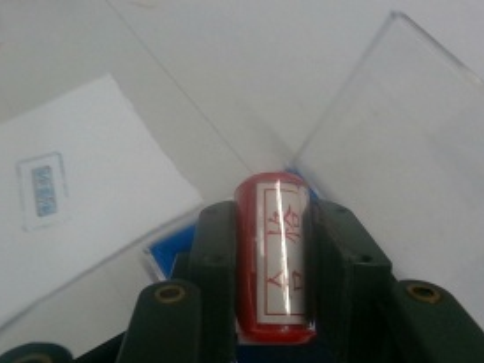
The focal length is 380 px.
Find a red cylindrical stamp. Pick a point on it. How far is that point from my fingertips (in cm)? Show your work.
Where the fingertips would meet: pixel (269, 233), depth ≈ 11.2 cm
Red cylindrical stamp: pixel (271, 196), depth ≈ 9.6 cm
Forward = object depth − fingertip depth = 9.6 − 11.2 = -1.6 cm
Right of the fingertips ≈ -0.1 cm
Down from the fingertips ≈ -1.0 cm
Straight-line distance = √(forward² + right² + down²) = √((-1.6)² + (-0.1)² + (-1.0)²) = 1.9 cm
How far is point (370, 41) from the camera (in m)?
0.260
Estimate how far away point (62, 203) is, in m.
0.199
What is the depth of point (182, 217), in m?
0.198
